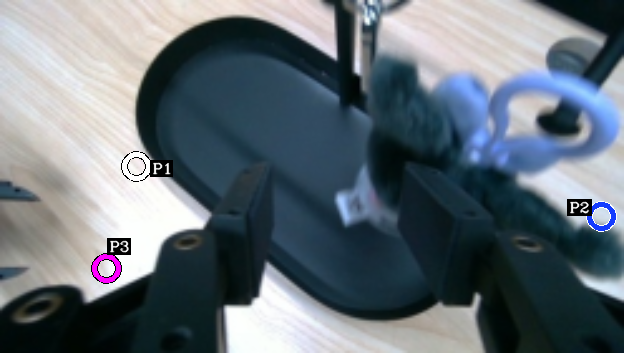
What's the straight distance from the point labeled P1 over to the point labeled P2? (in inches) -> approx. 14.9 inches
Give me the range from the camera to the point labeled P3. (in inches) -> approx. 10.4 inches
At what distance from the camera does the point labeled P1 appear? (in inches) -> approx. 11.2 inches
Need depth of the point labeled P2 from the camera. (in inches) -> approx. 9.3 inches
